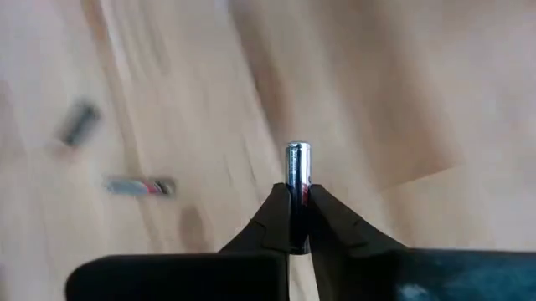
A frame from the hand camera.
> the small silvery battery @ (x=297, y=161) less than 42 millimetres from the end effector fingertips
Yes.
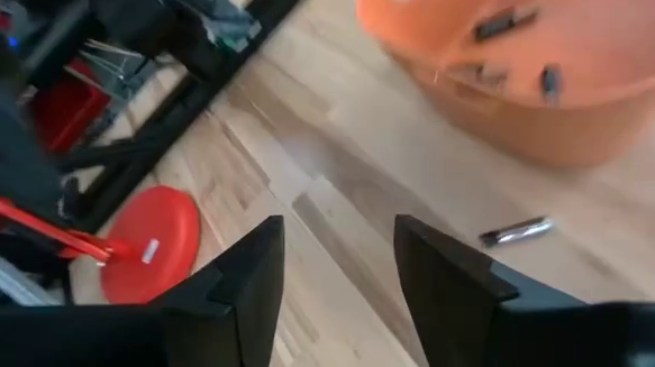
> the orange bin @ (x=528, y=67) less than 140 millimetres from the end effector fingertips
No.
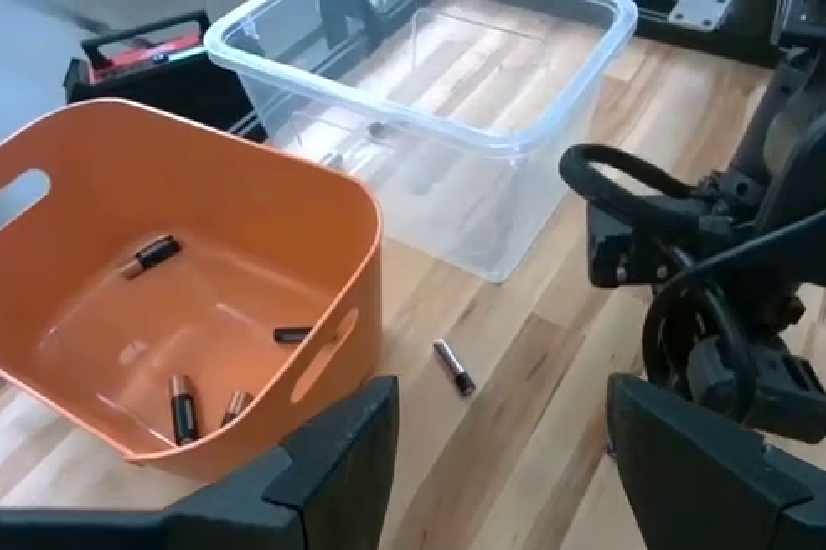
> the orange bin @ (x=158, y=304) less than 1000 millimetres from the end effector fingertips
Yes.
